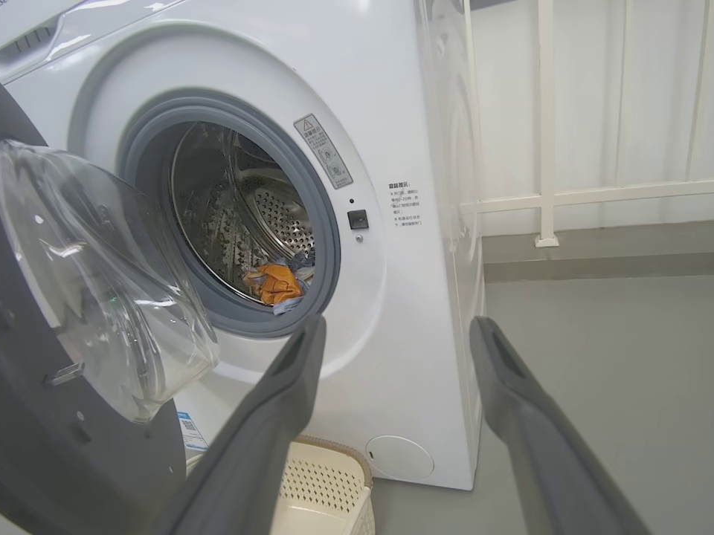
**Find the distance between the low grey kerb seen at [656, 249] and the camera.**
1014 millimetres

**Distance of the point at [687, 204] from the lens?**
1115 millimetres

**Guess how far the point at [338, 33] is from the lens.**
342 millimetres

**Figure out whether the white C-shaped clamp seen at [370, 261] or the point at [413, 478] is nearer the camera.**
not in frame

